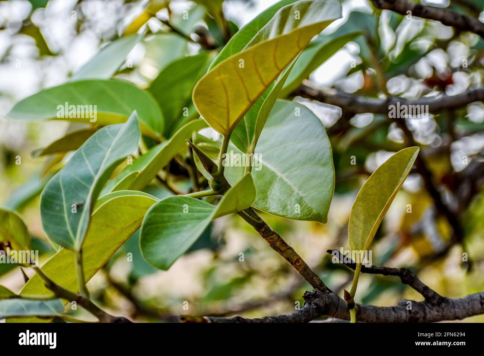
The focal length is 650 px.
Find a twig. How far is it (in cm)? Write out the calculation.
Position in the image: (78, 299)
Endpoints: (34, 270), (130, 322)
Span in the image = sqrt((130 - 34)**2 + (322 - 270)**2) = 109 px
Real span ~ 6.3 cm
Depth = focal length * real span / span in the image = 650 * 6.3 / 109 = 37.6 cm
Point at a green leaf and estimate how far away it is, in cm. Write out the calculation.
Position in the image: (92, 95)
Endpoints: (17, 102), (159, 107)
Span in the image = sqrt((159 - 17)**2 + (107 - 102)**2) = 142 px
Real span ~ 12.9 cm
Depth = focal length * real span / span in the image = 650 * 12.9 / 142 = 59.0 cm
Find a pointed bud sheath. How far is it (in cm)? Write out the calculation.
Position in the image: (203, 159)
Endpoints: (187, 139), (215, 172)
Span in the image = sqrt((215 - 187)**2 + (172 - 139)**2) = 43 px
Real span ~ 2.7 cm
Depth = focal length * real span / span in the image = 650 * 2.7 / 43 = 40.8 cm
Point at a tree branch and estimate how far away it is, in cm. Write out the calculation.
Position in the image: (397, 272)
Endpoints: (327, 250), (442, 296)
Span in the image = sqrt((442 - 327)**2 + (296 - 250)**2) = 124 px
Real span ~ 9.0 cm
Depth = focal length * real span / span in the image = 650 * 9.0 / 124 = 47.2 cm
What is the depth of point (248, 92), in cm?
39.7
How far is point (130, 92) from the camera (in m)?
0.59
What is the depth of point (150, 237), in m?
0.38
